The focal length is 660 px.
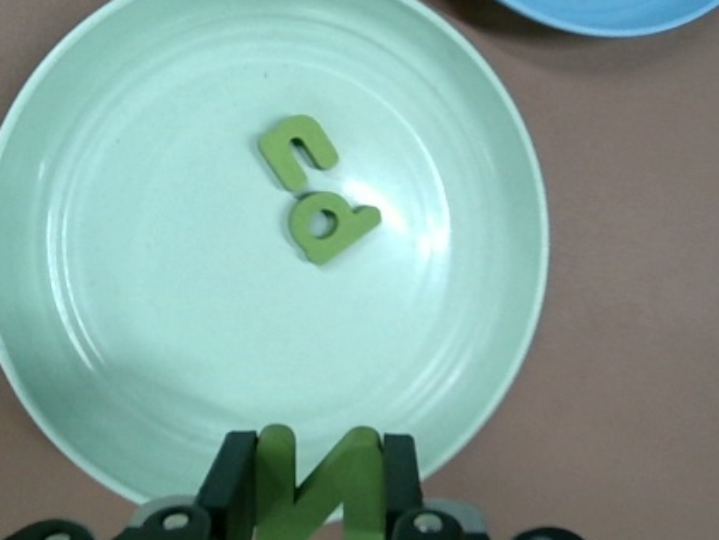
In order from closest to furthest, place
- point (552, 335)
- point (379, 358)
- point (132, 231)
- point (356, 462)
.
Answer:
point (356, 462) < point (132, 231) < point (379, 358) < point (552, 335)

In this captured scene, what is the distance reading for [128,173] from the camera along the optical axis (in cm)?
23.0

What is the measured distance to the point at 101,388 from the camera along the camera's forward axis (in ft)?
0.750

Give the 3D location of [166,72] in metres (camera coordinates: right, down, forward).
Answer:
(-0.067, -0.069, 0.227)

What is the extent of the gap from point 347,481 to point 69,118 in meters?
0.150

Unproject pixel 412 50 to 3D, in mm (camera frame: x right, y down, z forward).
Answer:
(20, -82, 244)

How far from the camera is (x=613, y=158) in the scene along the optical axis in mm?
288

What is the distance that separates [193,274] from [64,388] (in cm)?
5.7

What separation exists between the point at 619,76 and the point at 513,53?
5.2 cm

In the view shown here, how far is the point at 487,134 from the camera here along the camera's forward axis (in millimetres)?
254

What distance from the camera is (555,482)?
0.980ft

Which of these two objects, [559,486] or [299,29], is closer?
[299,29]

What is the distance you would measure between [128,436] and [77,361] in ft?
0.103

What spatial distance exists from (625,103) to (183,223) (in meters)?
0.196

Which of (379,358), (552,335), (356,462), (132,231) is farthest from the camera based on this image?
(552,335)

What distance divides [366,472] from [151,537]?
1.88 inches

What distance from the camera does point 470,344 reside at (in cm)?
26.3

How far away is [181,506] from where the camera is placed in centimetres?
12.4

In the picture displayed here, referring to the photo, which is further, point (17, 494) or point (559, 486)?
point (559, 486)

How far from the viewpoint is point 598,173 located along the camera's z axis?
0.287 meters

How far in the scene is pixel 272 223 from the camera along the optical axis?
0.246 meters

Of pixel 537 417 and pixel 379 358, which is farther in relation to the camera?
pixel 537 417

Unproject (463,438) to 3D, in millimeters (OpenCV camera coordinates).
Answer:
(39, 63, 253)
